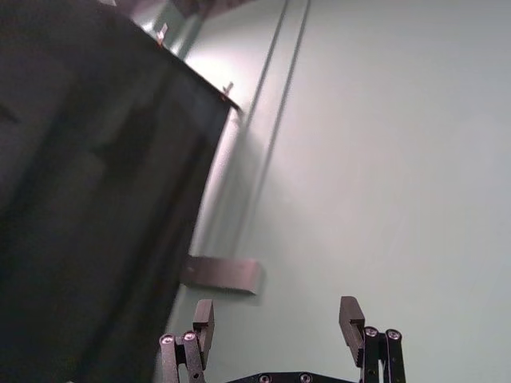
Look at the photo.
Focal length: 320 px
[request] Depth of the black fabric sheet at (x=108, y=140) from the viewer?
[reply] In camera coordinates, the black fabric sheet at (x=108, y=140) has a depth of 89.8 centimeters.
